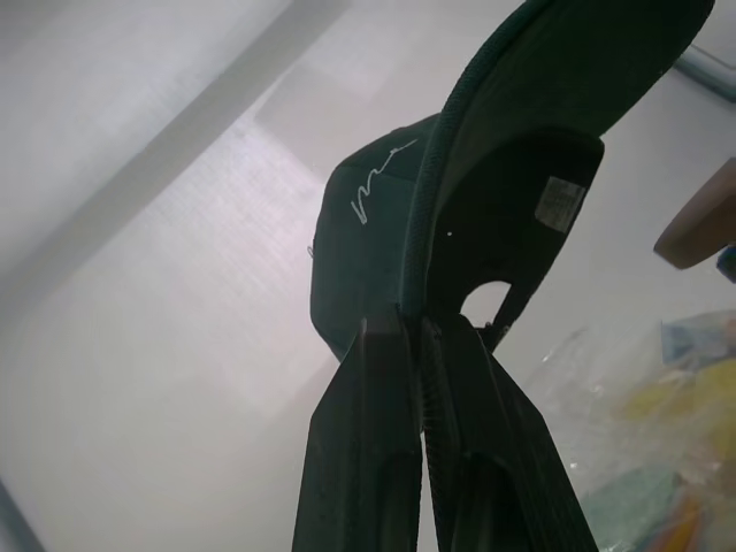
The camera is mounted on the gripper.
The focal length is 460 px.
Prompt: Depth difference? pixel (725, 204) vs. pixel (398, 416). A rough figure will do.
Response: 93 mm

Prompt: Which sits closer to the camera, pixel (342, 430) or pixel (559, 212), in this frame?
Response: pixel (342, 430)

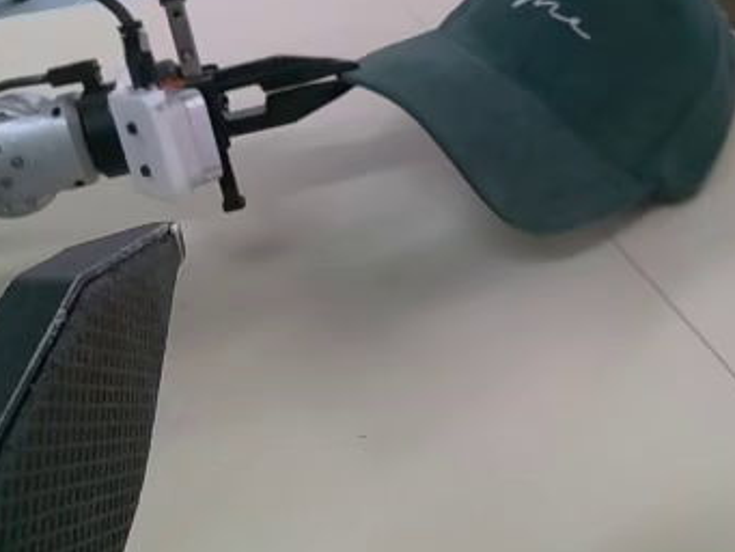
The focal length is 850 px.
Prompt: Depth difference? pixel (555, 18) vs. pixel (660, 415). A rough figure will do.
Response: 83 mm

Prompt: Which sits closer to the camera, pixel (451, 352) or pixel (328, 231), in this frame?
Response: pixel (451, 352)

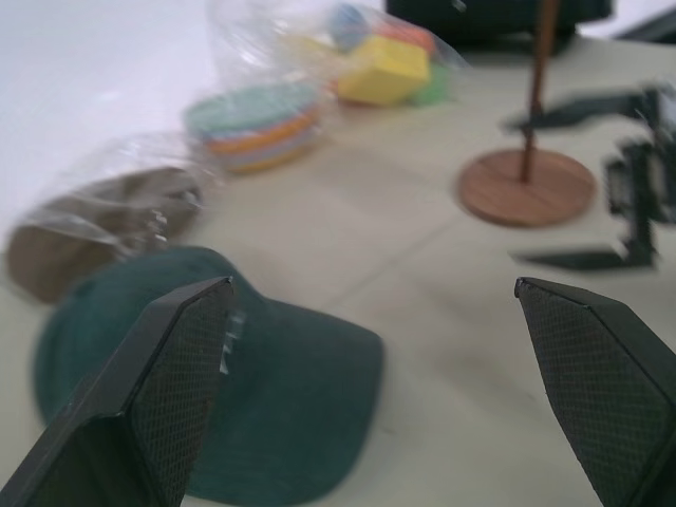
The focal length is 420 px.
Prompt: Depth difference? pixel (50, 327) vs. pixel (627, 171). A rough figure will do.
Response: 45 mm

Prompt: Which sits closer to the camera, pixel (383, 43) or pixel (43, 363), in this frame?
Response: pixel (43, 363)

